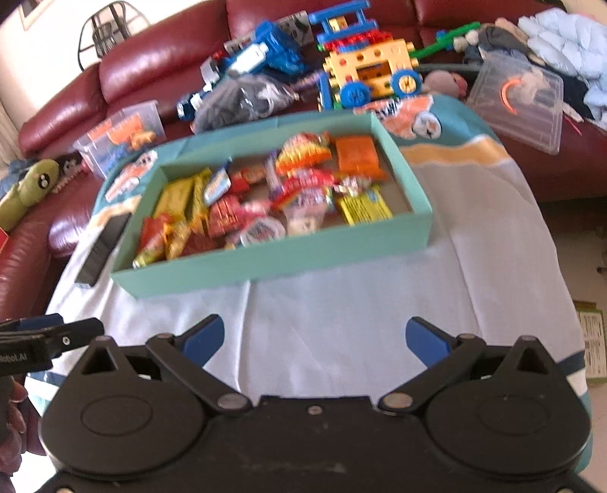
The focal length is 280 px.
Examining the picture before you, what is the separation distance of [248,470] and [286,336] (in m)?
0.237

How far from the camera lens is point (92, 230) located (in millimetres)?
469

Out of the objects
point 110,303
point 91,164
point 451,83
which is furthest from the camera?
point 91,164

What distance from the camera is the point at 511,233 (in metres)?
0.295

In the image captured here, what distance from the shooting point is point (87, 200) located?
687mm

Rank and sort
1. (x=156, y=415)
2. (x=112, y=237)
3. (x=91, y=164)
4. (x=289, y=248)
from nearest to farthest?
(x=156, y=415), (x=289, y=248), (x=112, y=237), (x=91, y=164)

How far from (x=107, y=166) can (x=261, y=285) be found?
2.471 feet

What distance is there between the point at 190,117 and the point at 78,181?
598 millimetres

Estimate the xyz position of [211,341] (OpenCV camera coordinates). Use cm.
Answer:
(-4.3, 3.8, 10.8)

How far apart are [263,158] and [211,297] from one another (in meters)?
0.256

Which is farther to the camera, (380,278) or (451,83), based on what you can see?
(451,83)

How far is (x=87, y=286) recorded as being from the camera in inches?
14.08

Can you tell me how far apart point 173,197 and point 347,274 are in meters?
0.308

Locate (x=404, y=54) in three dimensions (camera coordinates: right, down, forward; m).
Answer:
(0.198, -0.432, 0.487)

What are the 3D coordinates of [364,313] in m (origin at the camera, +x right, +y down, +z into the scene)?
(0.048, 0.062, 0.270)

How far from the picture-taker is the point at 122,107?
3.176ft

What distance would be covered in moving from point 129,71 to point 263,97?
2.788 feet

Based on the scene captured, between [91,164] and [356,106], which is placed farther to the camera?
[91,164]

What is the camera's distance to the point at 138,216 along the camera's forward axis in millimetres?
364

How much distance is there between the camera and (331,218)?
348 millimetres

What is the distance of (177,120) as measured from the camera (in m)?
0.924

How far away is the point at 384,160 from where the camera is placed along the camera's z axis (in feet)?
1.326

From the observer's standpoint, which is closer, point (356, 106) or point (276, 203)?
point (276, 203)
